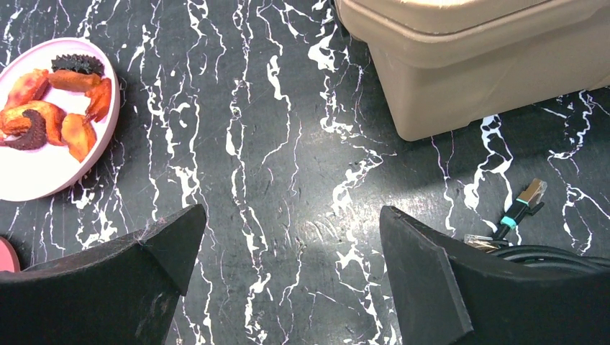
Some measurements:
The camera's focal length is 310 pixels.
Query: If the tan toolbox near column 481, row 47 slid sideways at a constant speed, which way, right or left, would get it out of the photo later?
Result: left
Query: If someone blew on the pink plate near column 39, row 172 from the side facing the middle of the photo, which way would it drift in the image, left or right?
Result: left
